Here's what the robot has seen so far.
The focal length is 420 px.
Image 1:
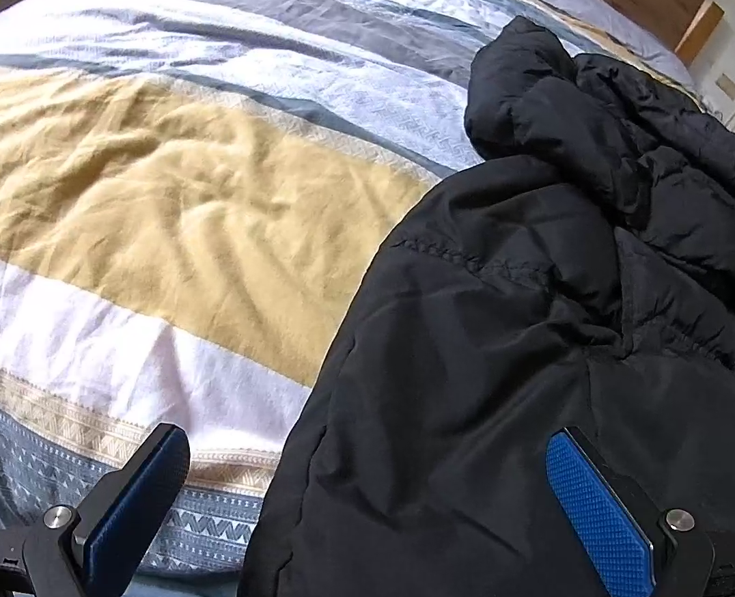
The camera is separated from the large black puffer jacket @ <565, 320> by 16.7 cm.
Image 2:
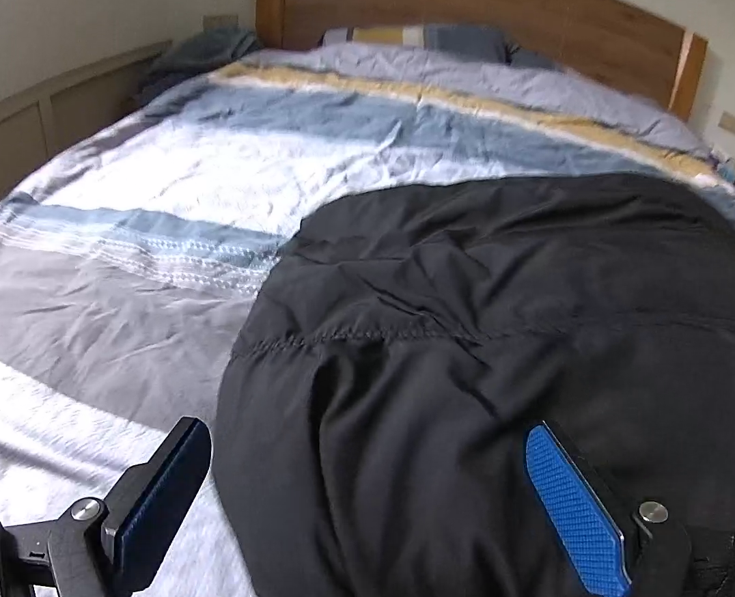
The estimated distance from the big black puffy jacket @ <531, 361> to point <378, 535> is 8.8 cm.
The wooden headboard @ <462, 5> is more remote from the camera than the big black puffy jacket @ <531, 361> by 112.3 cm.
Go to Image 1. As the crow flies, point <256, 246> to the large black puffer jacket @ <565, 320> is 15.9 cm.
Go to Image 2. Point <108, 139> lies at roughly 64.6 cm from the camera.
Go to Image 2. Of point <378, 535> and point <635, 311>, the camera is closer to point <378, 535>.
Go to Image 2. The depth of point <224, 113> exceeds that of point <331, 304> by 56.8 cm.
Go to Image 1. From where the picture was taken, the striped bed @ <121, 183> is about 21.6 cm away.
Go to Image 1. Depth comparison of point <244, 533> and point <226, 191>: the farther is point <226, 191>.
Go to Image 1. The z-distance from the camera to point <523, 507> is 10.7 cm.
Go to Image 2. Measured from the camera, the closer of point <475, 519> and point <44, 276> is point <475, 519>.
